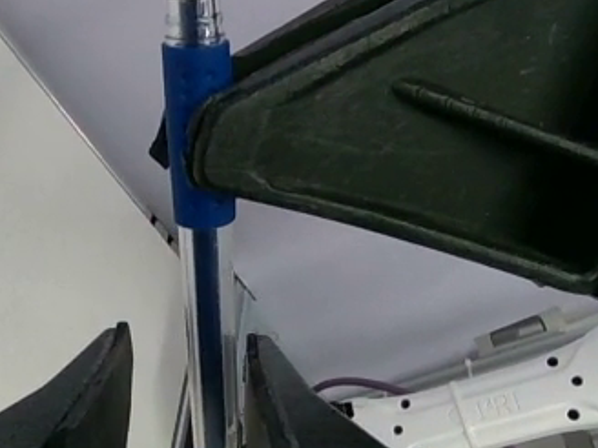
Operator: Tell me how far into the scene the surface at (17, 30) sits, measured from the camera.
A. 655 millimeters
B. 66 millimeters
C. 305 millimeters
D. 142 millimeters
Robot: A
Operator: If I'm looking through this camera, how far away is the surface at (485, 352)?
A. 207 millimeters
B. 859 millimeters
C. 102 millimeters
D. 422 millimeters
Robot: B
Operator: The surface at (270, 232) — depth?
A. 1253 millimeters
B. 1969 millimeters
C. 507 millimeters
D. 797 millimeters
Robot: D
